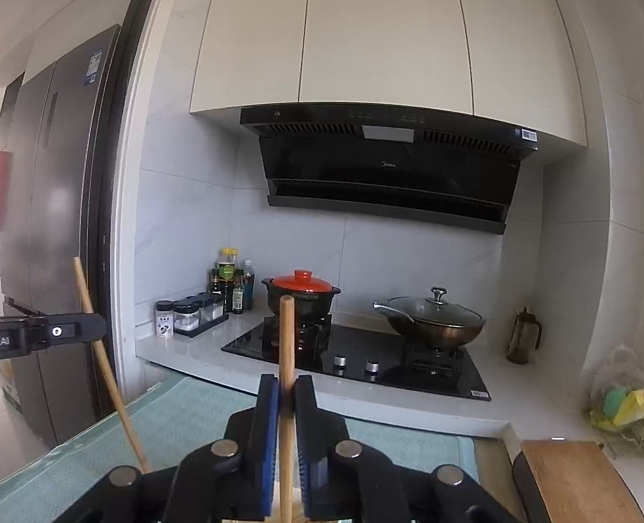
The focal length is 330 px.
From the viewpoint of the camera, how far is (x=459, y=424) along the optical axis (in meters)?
0.64

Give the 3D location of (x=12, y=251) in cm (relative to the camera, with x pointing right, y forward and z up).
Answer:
(-133.7, 96.4, 9.1)

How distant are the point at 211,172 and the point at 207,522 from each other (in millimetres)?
1249

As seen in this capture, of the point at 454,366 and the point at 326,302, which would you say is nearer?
the point at 454,366

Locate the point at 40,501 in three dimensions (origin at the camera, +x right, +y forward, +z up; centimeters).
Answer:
(-43.1, 25.9, -36.5)

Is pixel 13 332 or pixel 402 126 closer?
pixel 13 332

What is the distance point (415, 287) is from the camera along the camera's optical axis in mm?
1225

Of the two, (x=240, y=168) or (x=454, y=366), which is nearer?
(x=454, y=366)

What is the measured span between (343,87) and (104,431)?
1045 mm

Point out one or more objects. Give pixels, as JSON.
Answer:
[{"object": "wooden cutting board", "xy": [584, 493]}]

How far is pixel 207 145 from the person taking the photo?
1.11 meters

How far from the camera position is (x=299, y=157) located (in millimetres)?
1102

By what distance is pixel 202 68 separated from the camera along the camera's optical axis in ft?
3.10

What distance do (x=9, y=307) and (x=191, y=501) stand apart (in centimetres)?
170.8

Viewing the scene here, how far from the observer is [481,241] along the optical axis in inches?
45.38

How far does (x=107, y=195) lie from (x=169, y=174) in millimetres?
227

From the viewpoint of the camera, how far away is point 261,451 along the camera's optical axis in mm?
73

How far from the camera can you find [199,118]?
1.03 m
